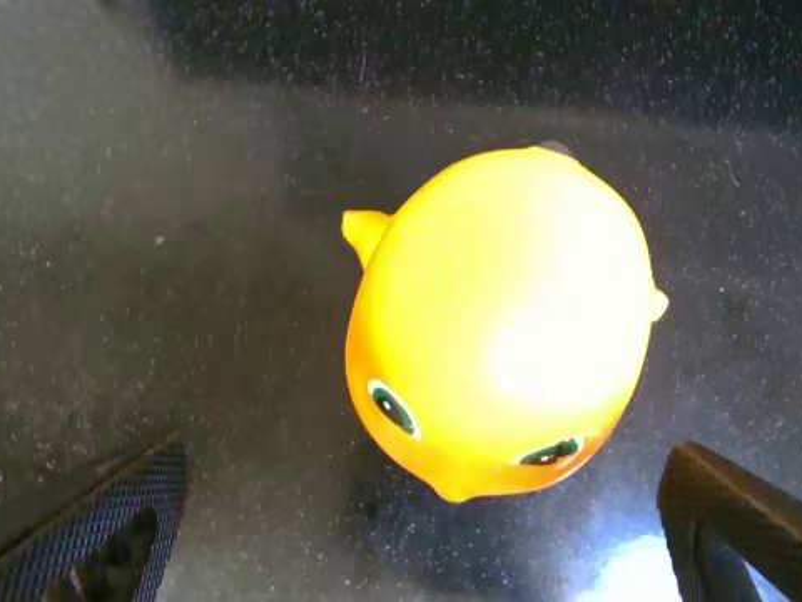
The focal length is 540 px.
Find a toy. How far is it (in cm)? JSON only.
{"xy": [508, 341], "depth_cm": 8.9}
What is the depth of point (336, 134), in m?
0.25
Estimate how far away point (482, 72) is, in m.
0.25
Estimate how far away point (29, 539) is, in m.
0.06
